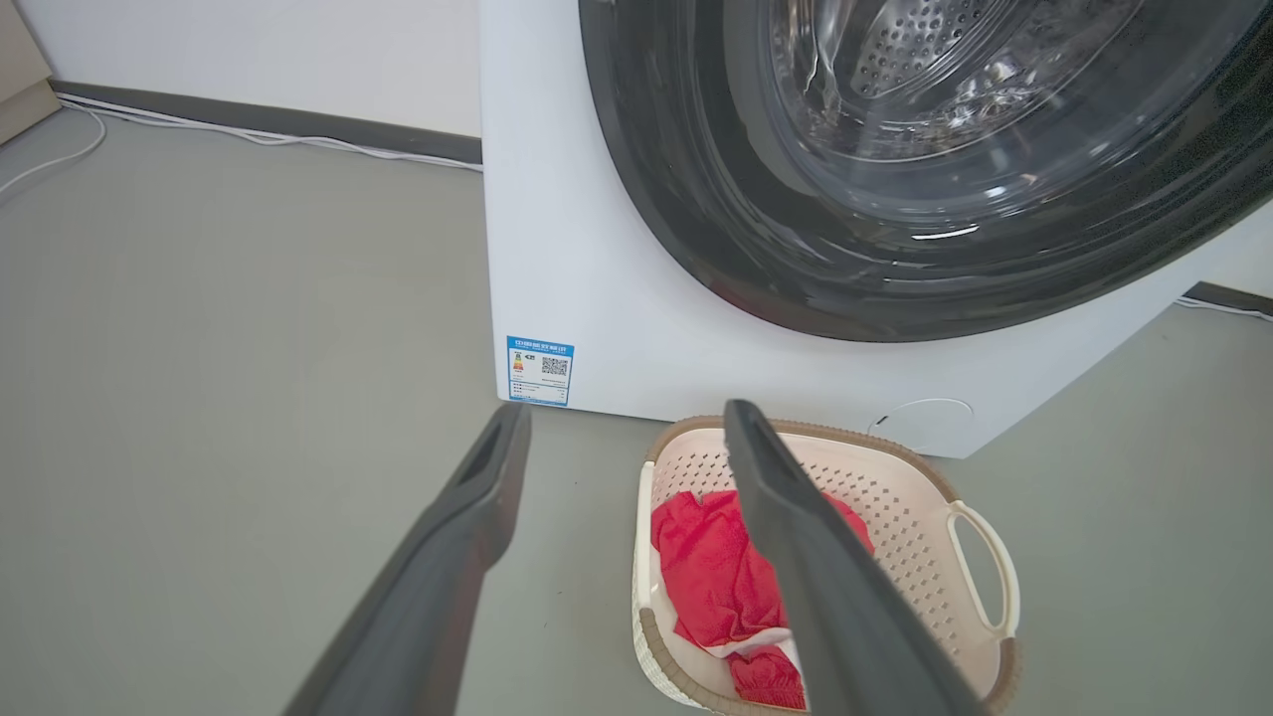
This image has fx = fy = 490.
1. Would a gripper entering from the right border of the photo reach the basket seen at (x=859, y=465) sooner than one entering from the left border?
Yes.
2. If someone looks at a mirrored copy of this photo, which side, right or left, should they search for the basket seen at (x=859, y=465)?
Left.
